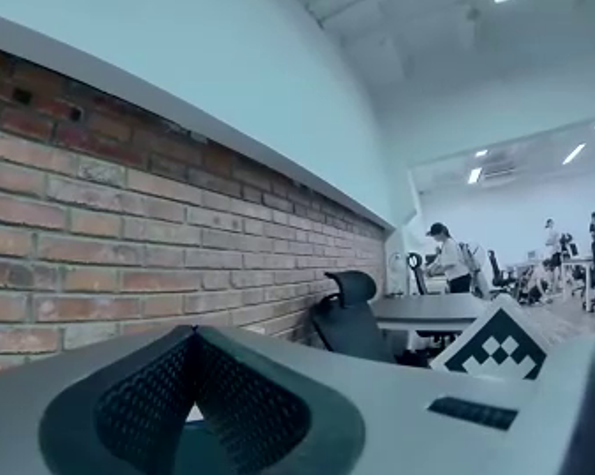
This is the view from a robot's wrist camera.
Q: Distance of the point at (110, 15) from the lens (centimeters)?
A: 33 cm
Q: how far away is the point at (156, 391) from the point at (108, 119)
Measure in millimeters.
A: 625 mm
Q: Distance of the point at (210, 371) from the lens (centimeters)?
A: 10 cm
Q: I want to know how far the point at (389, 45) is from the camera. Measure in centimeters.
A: 255 cm
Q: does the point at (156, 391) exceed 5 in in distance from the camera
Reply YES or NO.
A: NO
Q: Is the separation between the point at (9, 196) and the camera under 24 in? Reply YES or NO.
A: YES
